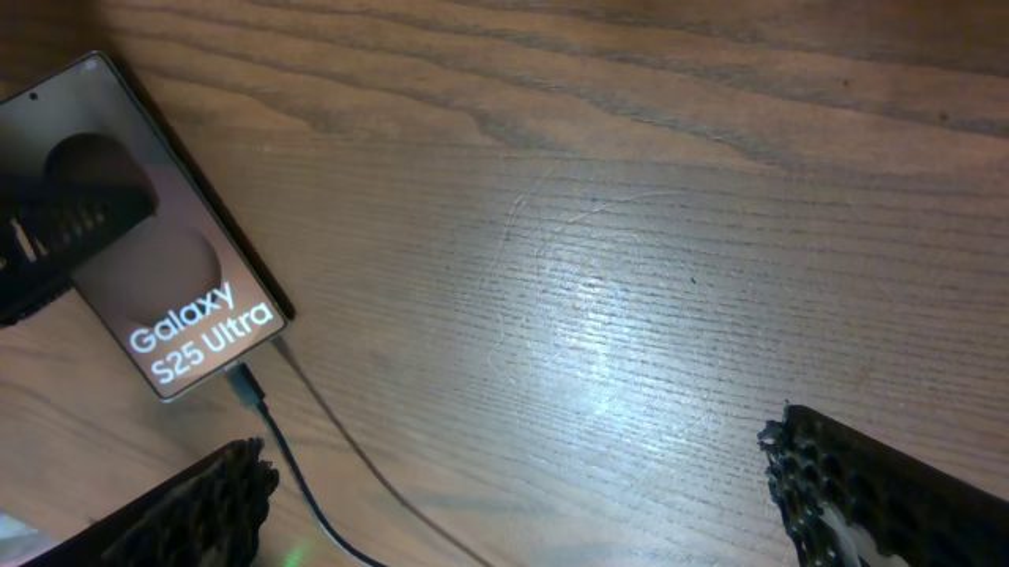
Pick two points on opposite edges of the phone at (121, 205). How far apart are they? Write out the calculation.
True span ≈ 16.4 cm
Endpoints: (39, 82), (226, 364)
Apparent span = sqrt((226 - 39)^2 + (364 - 82)^2) = 338 px
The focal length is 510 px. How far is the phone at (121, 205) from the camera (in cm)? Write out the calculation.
Depth = focal length * true span / apparent span = 510 * 16.4 / 338 = 24.7 cm
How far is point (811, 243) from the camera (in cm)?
17.1
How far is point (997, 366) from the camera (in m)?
0.165
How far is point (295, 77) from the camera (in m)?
0.219
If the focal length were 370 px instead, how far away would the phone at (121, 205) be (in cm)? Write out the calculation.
Depth = focal length * true span / apparent span = 370 * 16.4 / 338 = 18.0 cm
